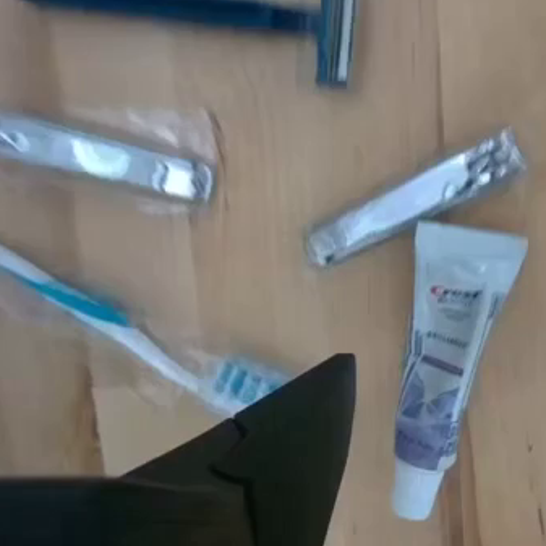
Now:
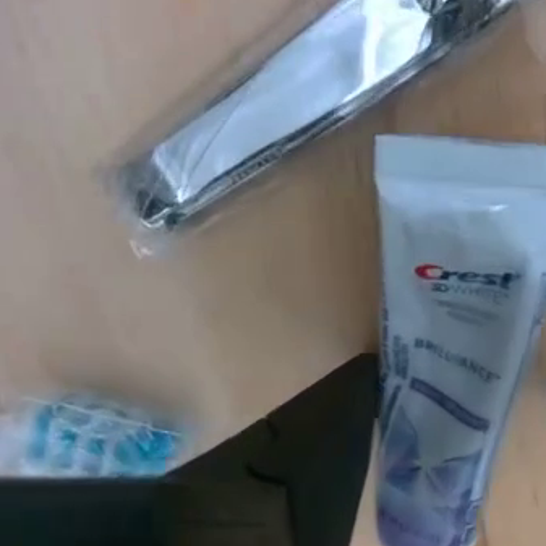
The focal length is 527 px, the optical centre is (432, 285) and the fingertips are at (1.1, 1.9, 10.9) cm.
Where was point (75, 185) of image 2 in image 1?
[281, 239]
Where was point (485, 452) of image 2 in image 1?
[461, 389]
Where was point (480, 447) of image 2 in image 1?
[458, 386]
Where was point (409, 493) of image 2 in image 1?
[416, 419]
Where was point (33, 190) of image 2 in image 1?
[259, 240]
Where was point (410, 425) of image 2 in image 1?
[420, 381]
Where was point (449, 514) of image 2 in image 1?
[438, 429]
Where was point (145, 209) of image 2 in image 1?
[314, 254]
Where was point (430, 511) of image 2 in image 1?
[427, 428]
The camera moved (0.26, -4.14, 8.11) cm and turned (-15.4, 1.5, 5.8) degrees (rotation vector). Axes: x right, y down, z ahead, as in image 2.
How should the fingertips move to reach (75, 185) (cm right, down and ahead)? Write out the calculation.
Match in image 1: (281, 239)
Lens distortion: small
Corrected for the turn = (281, 239) rotated by (15.4, -1.5, -5.8) degrees = (245, 106)
Shift in x = 245 - 75 = 170 px
Pixels from centre = 245 - 432 = -187 px
Depth = (focal length · move right - pixels from centre · move ahead) / shift = (527 · 0.26 - (-187) · 8.11) / 170 = (137.02 - (-1516.57)) / 170 = 1653.59 / 170 = 9.7 cm
Right of the camera = (x - centre x) · depth / focal length = (75 - 432) · 9.7 / 527 = -6.6 cm
Down from the camera = (y - centre y) · depth / focal length = (185 - 285) · 9.7 / 527 = -1.8 cm
Offset = (right, down, depth) - fingertips = (-6.6, -1.8, 9.7) - (1.1, 1.9, 10.9) = (-7.7, -3.7, -1.2) cm
Would the fingertips close on that exact spot? no
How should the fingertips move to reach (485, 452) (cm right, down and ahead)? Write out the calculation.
Match in image 1: (461, 389)
Lens distortion: small
Corrected for the turn = (461, 389) rotated by (15.4, -1.5, -5.8) degrees = (450, 243)
Shift in y = 243 - 452 = -209 px
Pixels from centre = 243 - 285 = -42 px
Depth = (focal length · move down - pixels from centre · move ahead) / shift = (527 · (-4.14) - (-42) · 8.11) / (-209) = (-2181.78 - (-340.62)) / (-209) = -1841.16 / (-209) = 8.8 cm
Right of the camera = (x - centre x) · depth / focal length = (485 - 432) · 8.8 / 527 = 0.9 cm
Down from the camera = (y - centre y) · depth / focal length = (452 - 285) · 8.8 / 527 = 2.8 cm
Offset = (right, down, depth) - fingertips = (0.9, 2.8, 8.8) - (1.1, 1.9, 10.9) = (-0.2, 0.9, -2.1) cm
Would the fingertips close on that exact spot? yes
